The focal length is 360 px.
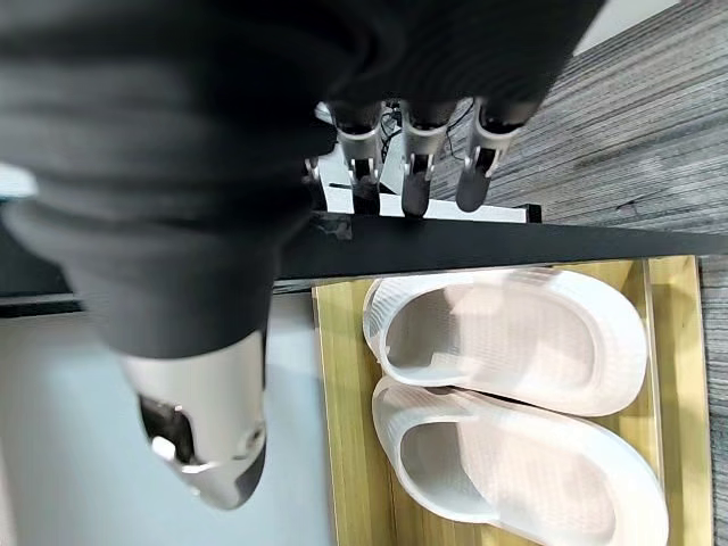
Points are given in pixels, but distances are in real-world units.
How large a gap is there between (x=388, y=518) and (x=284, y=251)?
0.35 m

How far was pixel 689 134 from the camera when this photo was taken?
1.555 ft

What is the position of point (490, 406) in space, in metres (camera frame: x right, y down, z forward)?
(0.101, 0.080, 0.249)

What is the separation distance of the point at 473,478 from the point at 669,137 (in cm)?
55.1

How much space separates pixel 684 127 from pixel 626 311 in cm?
48.8

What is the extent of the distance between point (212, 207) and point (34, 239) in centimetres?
2.2

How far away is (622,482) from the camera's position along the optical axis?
0.18 metres

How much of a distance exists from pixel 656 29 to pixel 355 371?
0.64 meters

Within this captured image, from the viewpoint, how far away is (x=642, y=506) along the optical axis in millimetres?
177

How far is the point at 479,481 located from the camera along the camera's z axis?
0.26 m

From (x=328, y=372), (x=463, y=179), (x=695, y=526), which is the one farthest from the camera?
(x=695, y=526)

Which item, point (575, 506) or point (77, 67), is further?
point (575, 506)

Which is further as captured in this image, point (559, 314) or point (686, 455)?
point (686, 455)

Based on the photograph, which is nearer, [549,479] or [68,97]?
[68,97]

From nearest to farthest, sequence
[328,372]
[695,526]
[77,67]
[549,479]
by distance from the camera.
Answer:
1. [77,67]
2. [549,479]
3. [328,372]
4. [695,526]

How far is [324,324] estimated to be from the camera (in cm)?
34.4

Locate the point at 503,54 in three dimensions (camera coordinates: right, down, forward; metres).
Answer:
(0.027, -0.041, 0.062)

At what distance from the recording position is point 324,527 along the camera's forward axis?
34.9cm

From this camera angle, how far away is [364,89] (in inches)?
2.61

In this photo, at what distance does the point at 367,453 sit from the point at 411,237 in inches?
10.93

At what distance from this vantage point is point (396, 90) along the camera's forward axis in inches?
2.70

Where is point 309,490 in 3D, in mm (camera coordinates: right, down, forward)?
(-35, 195, 350)

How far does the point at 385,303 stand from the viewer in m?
0.28
